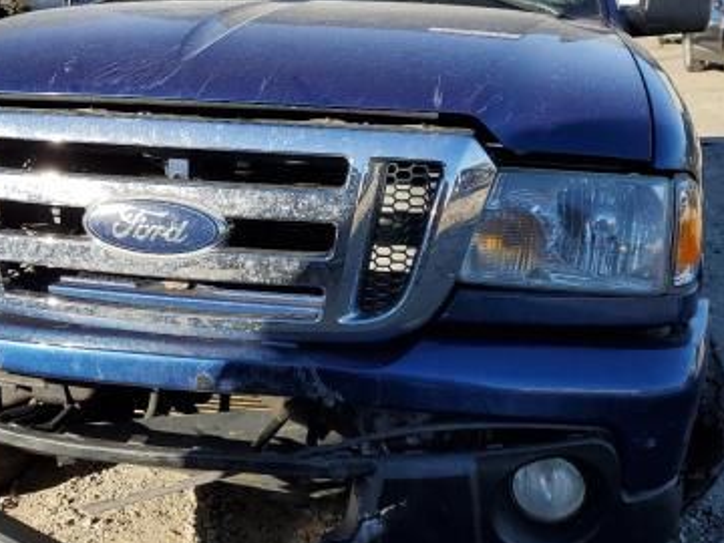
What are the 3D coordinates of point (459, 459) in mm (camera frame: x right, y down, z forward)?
(169, 330, 1761)

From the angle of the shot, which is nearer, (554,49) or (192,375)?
(192,375)

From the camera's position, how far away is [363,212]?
1.77 m

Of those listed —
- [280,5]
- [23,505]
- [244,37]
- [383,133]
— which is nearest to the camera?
[383,133]

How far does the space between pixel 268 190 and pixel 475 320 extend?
0.45m

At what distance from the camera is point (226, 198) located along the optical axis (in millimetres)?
1790

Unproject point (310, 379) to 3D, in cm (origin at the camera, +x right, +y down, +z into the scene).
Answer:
(-9, 19, 176)

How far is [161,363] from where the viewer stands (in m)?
1.79

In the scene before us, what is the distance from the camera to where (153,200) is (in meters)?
1.81

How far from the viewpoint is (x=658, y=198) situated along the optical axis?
1866 millimetres

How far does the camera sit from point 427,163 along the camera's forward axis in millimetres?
1767

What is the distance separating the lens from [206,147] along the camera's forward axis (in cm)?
178

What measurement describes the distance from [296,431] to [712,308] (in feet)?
11.0

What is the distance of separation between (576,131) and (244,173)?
0.61 meters

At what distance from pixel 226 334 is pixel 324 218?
289 mm

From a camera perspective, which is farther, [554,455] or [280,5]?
[280,5]

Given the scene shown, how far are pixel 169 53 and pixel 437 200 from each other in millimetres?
643

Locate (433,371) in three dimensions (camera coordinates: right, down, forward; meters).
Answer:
(0.12, 0.17, 1.75)

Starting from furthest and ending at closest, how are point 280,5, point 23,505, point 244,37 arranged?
point 23,505, point 280,5, point 244,37

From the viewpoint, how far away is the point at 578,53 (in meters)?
2.21

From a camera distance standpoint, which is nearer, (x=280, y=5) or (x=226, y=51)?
(x=226, y=51)

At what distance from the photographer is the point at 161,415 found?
6.57 feet

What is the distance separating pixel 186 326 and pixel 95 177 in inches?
13.1
